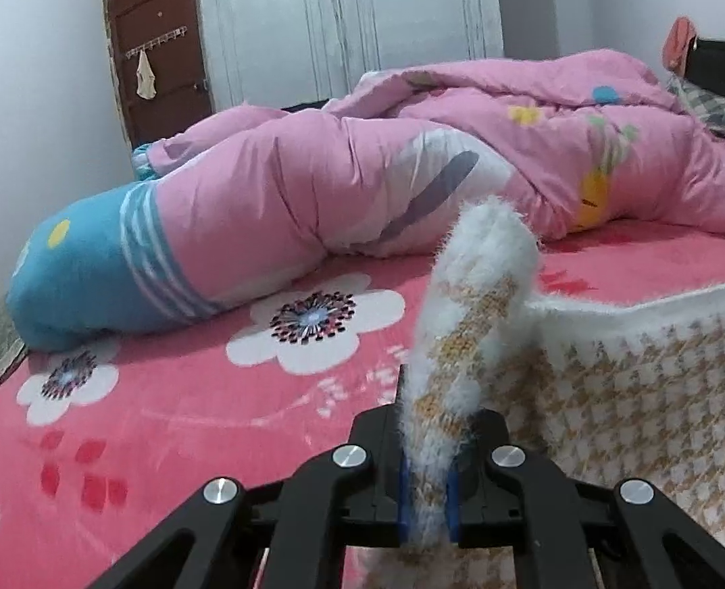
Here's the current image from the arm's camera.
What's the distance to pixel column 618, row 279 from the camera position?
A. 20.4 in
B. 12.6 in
A
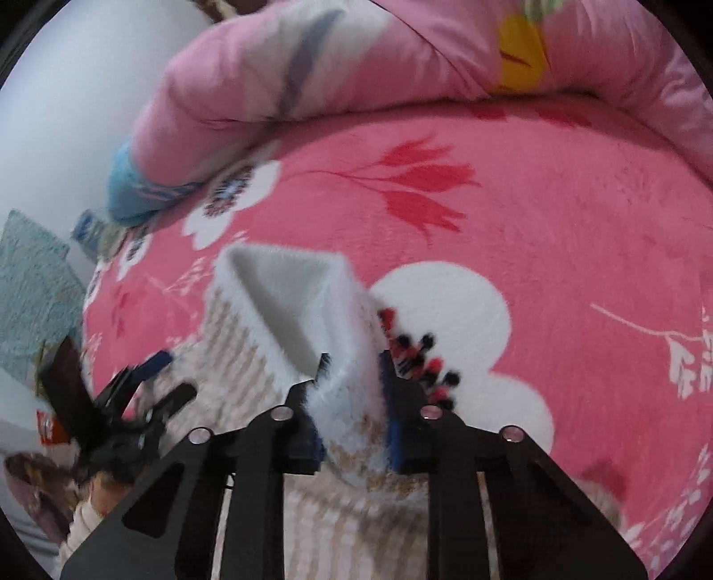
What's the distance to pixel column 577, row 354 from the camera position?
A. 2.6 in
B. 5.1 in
B
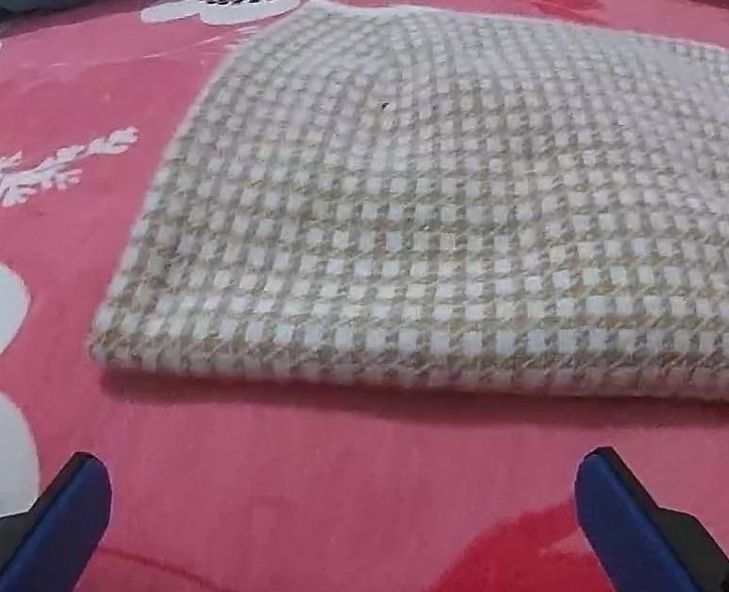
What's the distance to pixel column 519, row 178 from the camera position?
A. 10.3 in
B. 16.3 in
A
